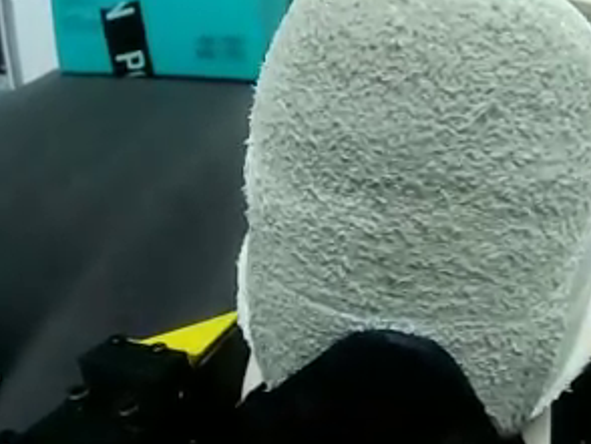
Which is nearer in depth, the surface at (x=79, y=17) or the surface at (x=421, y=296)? surface at (x=421, y=296)
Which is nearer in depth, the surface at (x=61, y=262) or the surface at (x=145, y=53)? surface at (x=61, y=262)
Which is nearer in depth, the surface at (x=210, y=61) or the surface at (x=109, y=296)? surface at (x=109, y=296)
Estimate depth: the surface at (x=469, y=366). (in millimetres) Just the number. 65
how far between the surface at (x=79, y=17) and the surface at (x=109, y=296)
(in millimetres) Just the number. 363
